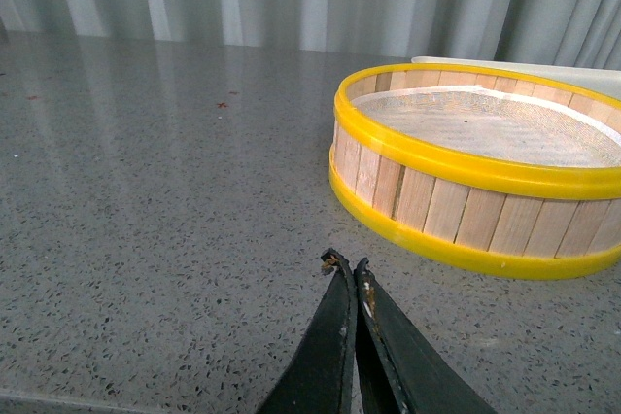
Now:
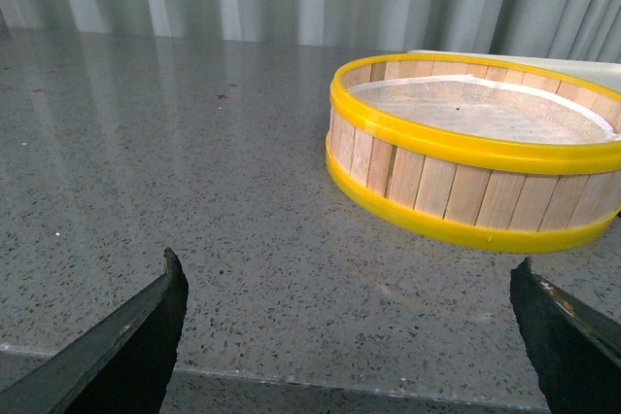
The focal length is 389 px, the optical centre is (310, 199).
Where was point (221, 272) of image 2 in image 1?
[218, 301]
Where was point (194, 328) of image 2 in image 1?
[189, 367]
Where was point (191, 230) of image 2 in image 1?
[188, 253]
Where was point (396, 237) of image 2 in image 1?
[404, 261]
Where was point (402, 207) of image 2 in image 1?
[410, 230]
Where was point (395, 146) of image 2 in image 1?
[403, 166]
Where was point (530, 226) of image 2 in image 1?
[546, 253]
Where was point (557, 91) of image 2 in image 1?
[569, 104]
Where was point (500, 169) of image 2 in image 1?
[516, 194]
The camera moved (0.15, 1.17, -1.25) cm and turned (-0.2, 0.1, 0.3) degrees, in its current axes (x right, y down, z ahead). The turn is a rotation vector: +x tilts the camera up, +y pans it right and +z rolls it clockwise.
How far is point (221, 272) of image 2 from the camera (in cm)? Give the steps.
Match in image 1: (218, 301)
Lens distortion: small
With the camera's turn undone = (218, 301) rotated by (0.2, -0.1, -0.3) degrees = (218, 300)
Shift in y = 300 - 272 = 28 px
Pixels from centre = 300 - 199 = 101 px
Depth = (focal length × move down - pixels from centre × move ahead) / shift = (389 × 1.17 - 101 × (-1.25)) / 28 = (455.13 - (-126.25)) / 28 = 581.38 / 28 = 20.8 cm
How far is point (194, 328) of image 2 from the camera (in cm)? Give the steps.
Match in image 1: (189, 367)
Lens distortion: small
With the camera's turn undone = (189, 367) rotated by (0.2, -0.1, -0.3) degrees = (189, 366)
Shift in y = 366 - 328 = 38 px
Pixels from centre = 366 - 199 = 167 px
Depth = (focal length × move down - pixels from centre × move ahead) / shift = (389 × 1.17 - 167 × (-1.25)) / 38 = (455.13 - (-208.75)) / 38 = 663.88 / 38 = 17.5 cm
